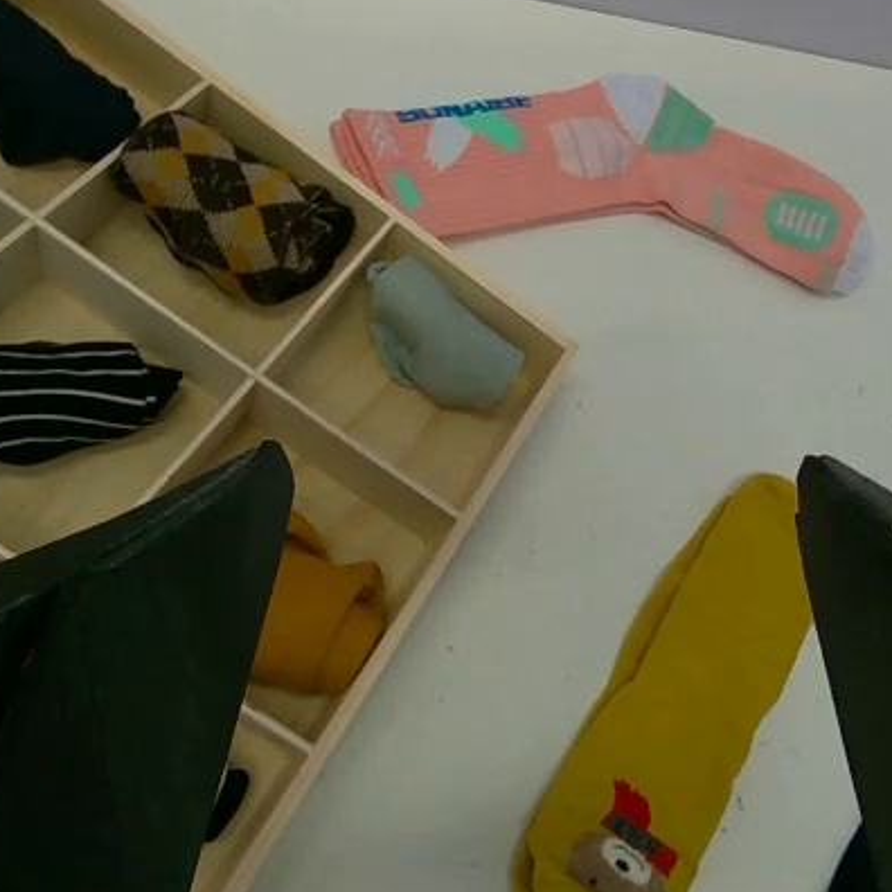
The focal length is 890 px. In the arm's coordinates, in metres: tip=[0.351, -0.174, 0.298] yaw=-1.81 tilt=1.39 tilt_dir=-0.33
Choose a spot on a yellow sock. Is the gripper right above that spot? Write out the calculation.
Yellow sock: pixel (627, 821)
Spot straight below the gripper: (289, 669)
Error right in the image ≈ 0.167 m
Error up in the image ≈ -0.050 m
Image right, in the arm's axes = (cos(yaw), sin(yaw)) = (cos(-1.81), sin(-1.81)) = (-0.237, -0.972)
Image up, in the arm's axes = (-sin(yaw), cos(yaw)) = (0.972, -0.237)
Move = error right × image right + error up × image up = 0.167 × (-0.237, -0.972) + (-0.050) × (0.972, -0.237) = (-0.088, -0.150) m
Goal = tip + move = (0.351, -0.174) + (-0.088, -0.150) = (0.263, -0.324) m
Distance to move = √((-0.088)² + (-0.150)²) = 0.174 m
Lined up (within 0.02 m)? 0.174 ≥ 0.02, so no
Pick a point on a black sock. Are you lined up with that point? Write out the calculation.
Black sock: pixel (41, 102)
Spot straight below the gripper: (289, 669)
Error right in the image ≈ -0.146 m
Error up in the image ≈ 0.230 m
Image right, in the arm's axes = (cos(yaw), sin(yaw)) = (cos(-1.81), sin(-1.81)) = (-0.237, -0.972)
Image up, in the arm's axes = (-sin(yaw), cos(yaw)) = (0.972, -0.237)
Move = error right × image right + error up × image up = -0.146 × (-0.237, -0.972) + 0.230 × (0.972, -0.237) = (0.258, 0.087) m
Goal = tip + move = (0.351, -0.174) + (0.258, 0.087) = (0.609, -0.087) m
Distance to move = √(0.258² + 0.087²) = 0.272 m
Lined up (within 0.02 m)? 0.272 ≥ 0.02, so no
